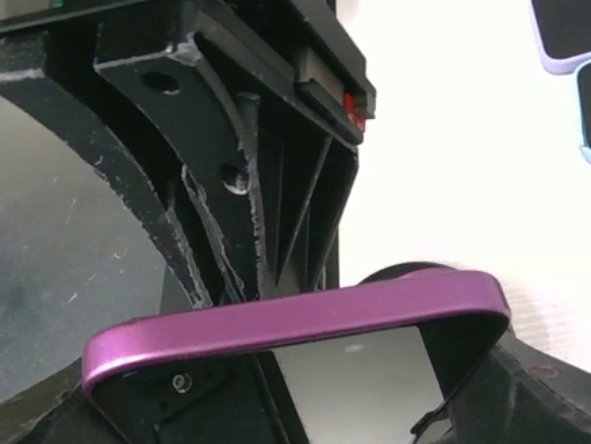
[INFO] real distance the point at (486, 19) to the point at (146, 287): 326 mm
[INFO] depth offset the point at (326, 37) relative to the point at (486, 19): -267 mm
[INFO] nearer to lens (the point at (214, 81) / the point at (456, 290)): the point at (456, 290)
